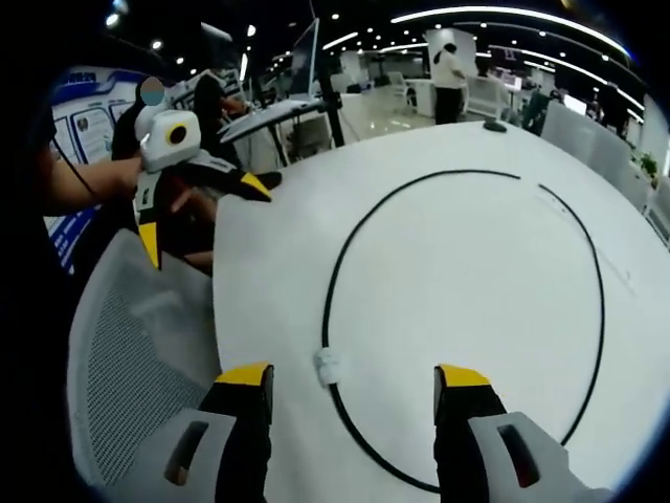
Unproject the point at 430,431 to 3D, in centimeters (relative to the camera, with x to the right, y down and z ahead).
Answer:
(7.1, 14.0, 13.2)

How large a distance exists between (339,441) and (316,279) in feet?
0.59

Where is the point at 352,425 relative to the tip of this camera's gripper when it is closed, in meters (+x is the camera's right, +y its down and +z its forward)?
(0.002, 0.076, 0.021)

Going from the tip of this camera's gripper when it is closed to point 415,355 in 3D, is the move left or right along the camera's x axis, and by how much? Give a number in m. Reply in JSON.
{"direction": "right", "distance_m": 0.060}

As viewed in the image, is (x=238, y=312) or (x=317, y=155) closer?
(x=238, y=312)

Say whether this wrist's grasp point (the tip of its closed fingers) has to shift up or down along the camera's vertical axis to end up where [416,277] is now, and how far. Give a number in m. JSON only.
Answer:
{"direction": "up", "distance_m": 0.043}

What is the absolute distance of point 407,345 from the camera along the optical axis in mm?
191

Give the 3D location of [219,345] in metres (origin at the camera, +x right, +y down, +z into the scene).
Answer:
(-0.149, 0.101, 0.219)

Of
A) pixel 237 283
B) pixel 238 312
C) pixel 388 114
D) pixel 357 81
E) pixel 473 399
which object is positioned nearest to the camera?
pixel 473 399

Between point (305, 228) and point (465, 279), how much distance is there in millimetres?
236

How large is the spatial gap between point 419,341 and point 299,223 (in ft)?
0.82

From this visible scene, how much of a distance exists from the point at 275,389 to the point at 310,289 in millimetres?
120

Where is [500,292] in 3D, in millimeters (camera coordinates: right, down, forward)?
(175, 36, 202)

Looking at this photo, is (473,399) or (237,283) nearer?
(473,399)

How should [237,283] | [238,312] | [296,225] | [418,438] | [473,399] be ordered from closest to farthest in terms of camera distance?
[473,399]
[418,438]
[238,312]
[237,283]
[296,225]

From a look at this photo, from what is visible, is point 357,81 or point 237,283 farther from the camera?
point 357,81

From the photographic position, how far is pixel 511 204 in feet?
0.97

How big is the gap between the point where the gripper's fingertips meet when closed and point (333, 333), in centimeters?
8.9

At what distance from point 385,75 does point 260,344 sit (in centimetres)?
591.3

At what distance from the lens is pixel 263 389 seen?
7.6 cm

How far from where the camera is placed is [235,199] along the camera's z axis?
466 mm

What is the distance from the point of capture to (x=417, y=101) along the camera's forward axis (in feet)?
10.07

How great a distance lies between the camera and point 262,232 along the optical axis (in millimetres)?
351

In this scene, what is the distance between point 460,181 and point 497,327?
0.29 meters

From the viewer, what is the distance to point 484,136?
536 mm

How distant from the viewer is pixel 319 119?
169.9cm

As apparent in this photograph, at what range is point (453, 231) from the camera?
0.28 meters
